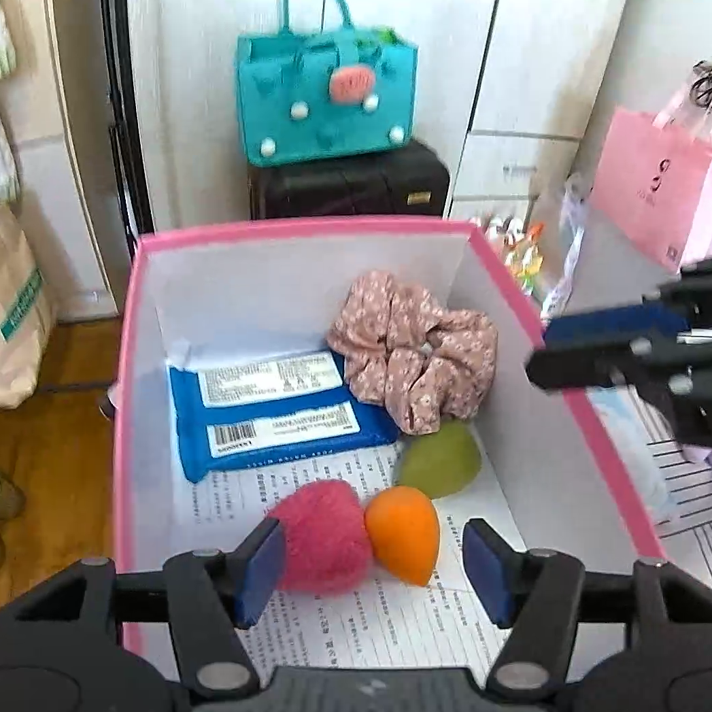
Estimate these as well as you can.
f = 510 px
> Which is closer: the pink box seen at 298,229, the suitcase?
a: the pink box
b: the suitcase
a
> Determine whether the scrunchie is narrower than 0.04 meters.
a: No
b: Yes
a
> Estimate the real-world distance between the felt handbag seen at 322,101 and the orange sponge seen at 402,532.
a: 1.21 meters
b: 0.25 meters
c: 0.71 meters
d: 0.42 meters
c
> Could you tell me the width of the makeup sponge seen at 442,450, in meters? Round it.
0.04 meters
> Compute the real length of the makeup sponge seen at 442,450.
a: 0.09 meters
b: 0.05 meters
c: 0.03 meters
b
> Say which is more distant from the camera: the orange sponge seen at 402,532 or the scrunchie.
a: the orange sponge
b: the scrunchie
b
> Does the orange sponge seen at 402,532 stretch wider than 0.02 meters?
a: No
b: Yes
b
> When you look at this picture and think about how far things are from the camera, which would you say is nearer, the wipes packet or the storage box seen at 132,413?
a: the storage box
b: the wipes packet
a
